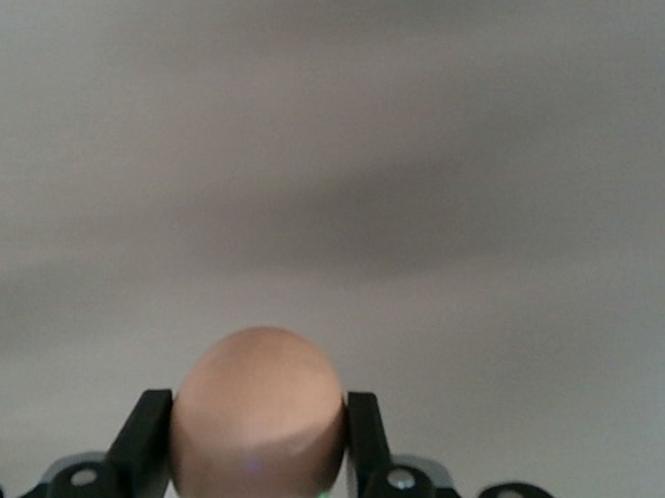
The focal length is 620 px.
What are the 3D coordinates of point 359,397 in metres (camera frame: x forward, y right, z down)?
(0.155, 0.006, 0.036)

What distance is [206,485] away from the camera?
13.1 cm

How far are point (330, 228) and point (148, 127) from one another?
0.291 ft

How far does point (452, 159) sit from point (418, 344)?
0.321 ft

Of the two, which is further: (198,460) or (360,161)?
(360,161)

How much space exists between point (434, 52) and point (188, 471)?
0.595 feet

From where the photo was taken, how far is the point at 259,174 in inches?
10.15

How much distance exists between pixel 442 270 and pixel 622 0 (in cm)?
13.7

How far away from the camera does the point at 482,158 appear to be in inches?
10.66

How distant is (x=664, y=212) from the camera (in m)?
0.300

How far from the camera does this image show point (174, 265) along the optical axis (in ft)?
0.895

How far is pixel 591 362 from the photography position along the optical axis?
1.114ft

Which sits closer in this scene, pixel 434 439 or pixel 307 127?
pixel 307 127

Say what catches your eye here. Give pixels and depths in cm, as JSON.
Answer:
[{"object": "egg", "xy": [259, 429], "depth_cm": 13.3}]

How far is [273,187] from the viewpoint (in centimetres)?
26.2

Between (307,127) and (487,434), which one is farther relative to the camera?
(487,434)

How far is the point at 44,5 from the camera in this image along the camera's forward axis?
213mm

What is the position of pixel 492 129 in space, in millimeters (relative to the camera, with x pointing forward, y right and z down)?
(264, 68, -51)
